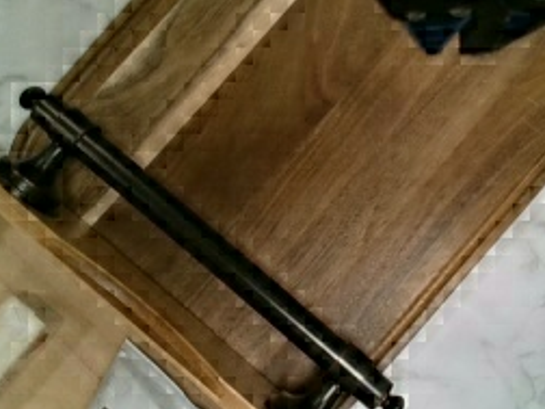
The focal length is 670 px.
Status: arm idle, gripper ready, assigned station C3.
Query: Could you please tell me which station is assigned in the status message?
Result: The assigned station is C3.
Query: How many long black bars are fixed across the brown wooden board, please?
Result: Just one.
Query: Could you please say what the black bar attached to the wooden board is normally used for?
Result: It is a handle, normally used for gripping and lifting the board.
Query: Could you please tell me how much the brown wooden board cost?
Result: Sorry, I can't tell its price.
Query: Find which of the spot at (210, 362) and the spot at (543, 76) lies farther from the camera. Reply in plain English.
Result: Comparing how far the spot at (210, 362) and the spot at (543, 76) are from the camera, the farther is the spot at (543, 76).
